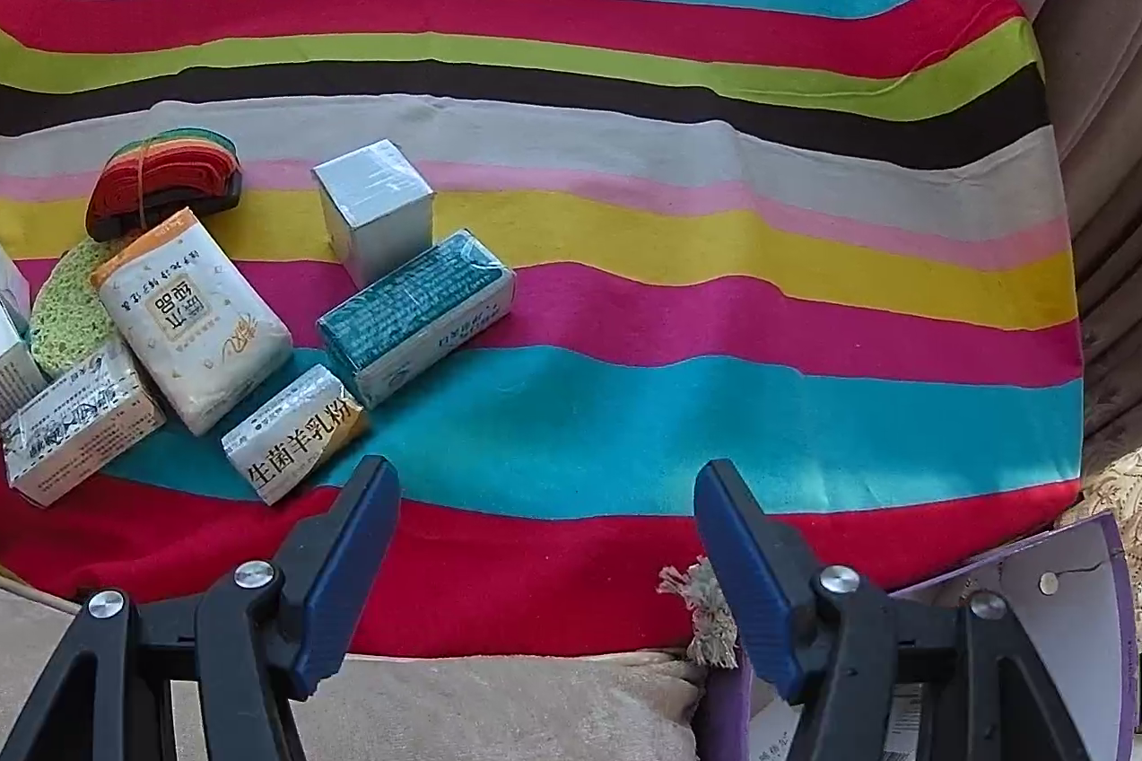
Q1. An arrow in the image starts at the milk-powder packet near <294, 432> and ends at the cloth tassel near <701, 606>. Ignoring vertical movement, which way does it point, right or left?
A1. Right.

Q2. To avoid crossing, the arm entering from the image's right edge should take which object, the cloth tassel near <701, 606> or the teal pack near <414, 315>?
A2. The cloth tassel.

